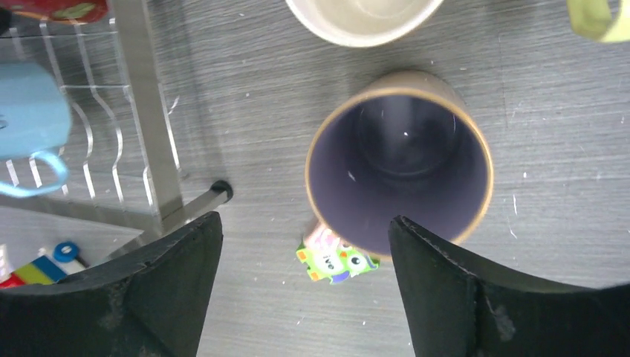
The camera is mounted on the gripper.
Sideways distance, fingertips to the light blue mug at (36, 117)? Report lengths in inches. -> Left by 8.9 inches.
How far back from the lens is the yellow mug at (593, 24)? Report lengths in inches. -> Around 5.4 inches.
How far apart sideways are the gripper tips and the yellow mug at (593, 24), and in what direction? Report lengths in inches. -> Right by 4.9 inches.
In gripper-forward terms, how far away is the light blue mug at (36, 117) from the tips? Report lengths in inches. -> Around 5.1 inches.
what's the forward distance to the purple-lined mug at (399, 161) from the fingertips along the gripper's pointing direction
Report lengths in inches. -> Around 3.8 inches.
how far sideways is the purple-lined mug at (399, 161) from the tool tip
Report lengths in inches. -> Right by 2.9 inches.
